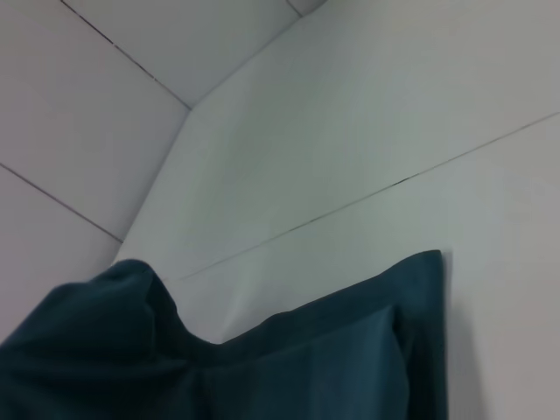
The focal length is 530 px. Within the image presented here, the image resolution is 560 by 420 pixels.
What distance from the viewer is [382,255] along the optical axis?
44.9 cm

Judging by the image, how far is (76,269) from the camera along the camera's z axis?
1052 millimetres

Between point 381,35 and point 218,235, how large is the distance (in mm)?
355

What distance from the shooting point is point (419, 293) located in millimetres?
381

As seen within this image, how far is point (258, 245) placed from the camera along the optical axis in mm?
632

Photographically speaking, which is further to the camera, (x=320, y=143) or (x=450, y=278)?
(x=320, y=143)

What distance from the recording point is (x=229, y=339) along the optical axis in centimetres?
55.4

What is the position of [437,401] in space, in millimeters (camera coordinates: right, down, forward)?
(91, 114, 322)

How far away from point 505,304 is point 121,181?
973mm

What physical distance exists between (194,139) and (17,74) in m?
0.367

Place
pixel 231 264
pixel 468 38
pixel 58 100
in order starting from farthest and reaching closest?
pixel 58 100 → pixel 231 264 → pixel 468 38

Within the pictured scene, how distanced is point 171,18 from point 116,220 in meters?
0.439

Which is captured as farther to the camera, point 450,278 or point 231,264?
point 231,264

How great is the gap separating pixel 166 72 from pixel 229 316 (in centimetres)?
81.9

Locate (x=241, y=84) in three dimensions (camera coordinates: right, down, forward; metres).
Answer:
(-0.094, -0.272, 1.133)

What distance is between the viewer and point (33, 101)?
1076 millimetres

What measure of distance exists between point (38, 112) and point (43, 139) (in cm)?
5.7

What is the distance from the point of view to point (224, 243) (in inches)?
27.94

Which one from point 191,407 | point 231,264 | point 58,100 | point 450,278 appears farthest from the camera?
point 58,100

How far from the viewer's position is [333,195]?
0.569 meters

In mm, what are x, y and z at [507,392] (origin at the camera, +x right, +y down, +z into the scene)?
(123, 101, 298)

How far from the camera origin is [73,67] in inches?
45.18

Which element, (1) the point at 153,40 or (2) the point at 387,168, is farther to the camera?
(1) the point at 153,40
